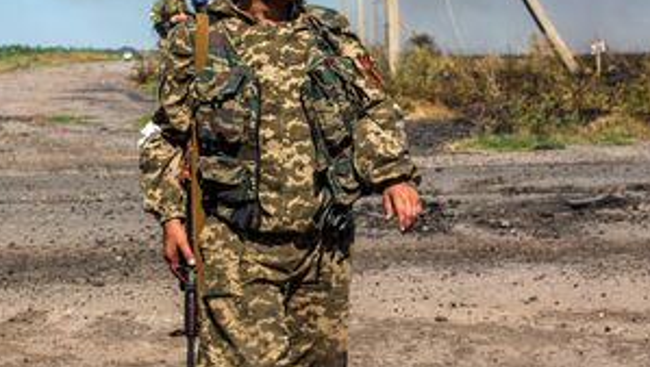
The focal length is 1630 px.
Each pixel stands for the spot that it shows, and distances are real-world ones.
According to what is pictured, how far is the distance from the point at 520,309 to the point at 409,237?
2964mm

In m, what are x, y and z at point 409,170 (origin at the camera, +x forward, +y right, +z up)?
(5.22, 0.27, 0.04)

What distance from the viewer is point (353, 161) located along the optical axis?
5201 mm

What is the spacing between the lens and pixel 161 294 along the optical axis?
30.9 feet

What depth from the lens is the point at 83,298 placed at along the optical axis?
9.34 meters

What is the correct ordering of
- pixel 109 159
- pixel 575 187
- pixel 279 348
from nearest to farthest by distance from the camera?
pixel 279 348, pixel 575 187, pixel 109 159

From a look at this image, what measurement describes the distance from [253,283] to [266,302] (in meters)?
0.07

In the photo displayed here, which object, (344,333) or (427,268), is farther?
(427,268)

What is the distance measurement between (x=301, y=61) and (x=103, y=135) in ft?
55.1

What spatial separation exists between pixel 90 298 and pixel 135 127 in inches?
535

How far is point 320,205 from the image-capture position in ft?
16.7

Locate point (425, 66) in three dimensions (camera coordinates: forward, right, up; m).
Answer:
(28.57, 1.75, 2.05)

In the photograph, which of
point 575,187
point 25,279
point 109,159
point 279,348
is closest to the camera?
point 279,348

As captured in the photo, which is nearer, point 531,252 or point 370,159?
point 370,159

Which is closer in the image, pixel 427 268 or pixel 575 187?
pixel 427 268

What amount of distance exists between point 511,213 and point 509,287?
3.50 m

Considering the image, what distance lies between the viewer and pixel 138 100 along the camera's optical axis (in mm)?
28396

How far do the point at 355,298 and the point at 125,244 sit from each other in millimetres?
2827

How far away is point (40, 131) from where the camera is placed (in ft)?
72.0

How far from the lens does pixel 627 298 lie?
9187 mm

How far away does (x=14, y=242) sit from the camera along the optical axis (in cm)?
1198

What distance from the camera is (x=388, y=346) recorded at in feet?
26.1

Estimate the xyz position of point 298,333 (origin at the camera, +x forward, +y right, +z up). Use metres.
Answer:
(5.17, -0.08, -0.48)
